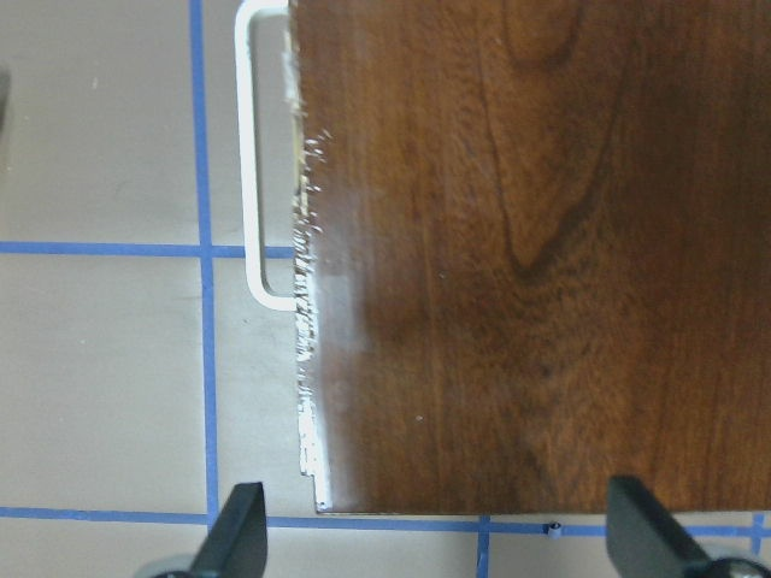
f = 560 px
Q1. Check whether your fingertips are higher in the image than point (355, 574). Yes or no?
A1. Yes.

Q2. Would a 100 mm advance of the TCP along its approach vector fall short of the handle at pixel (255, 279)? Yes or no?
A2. yes

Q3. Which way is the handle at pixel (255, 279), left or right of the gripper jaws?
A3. The handle at pixel (255, 279)? left.

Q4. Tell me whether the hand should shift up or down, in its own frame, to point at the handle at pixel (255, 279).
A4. Move up.

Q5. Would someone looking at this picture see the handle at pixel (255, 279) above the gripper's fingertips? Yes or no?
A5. Yes.

